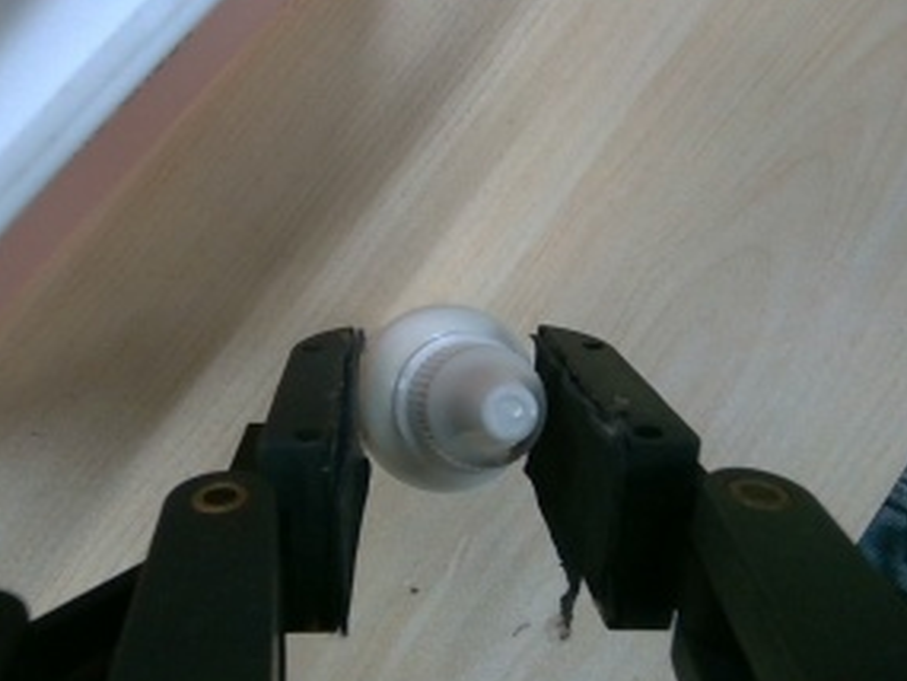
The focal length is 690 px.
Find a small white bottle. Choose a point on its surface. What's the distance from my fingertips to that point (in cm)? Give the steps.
Where the fingertips would meet: pixel (450, 381), depth ~ 11.4 cm
Small white bottle: pixel (450, 386), depth ~ 8.2 cm
Forward = object depth - fingertip depth = 8.2 - 11.4 = -3.2 cm
Right of the fingertips ~ -0.3 cm
Down from the fingertips ~ -0.1 cm
Straight-line distance = sqrt(forward**2 + right**2 + down**2) = sqrt((-3.2)**2 + (-0.3)**2 + (-0.1)**2) = 3.2 cm
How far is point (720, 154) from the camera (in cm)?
16.9
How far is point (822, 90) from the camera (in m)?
0.172
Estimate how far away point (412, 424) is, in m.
0.084
